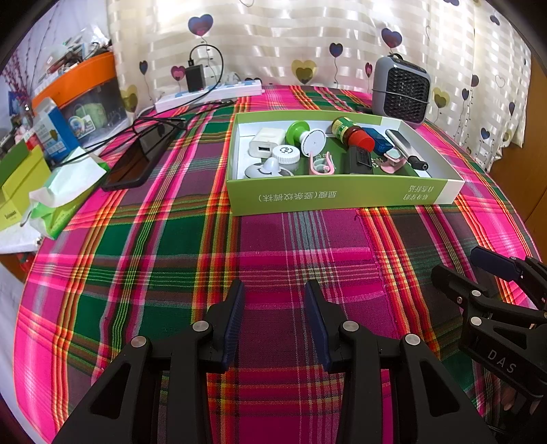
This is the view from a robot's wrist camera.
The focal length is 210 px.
Depth of the spot at (120, 281) from the viewer (centimetres)? 12.9 centimeters
Along the camera's optical axis, how much farther is the spot at (119, 102) than the spot at (280, 319) (centimetres)? 22.4 centimeters
Let me know the depth of the spot at (238, 352). (Unit: centimetres) 10.3 centimeters
Between the spot at (115, 256) and the spot at (370, 75), which is at greater depth? The spot at (370, 75)
the depth at the spot at (146, 72) (centimetres)? 36.7 centimeters
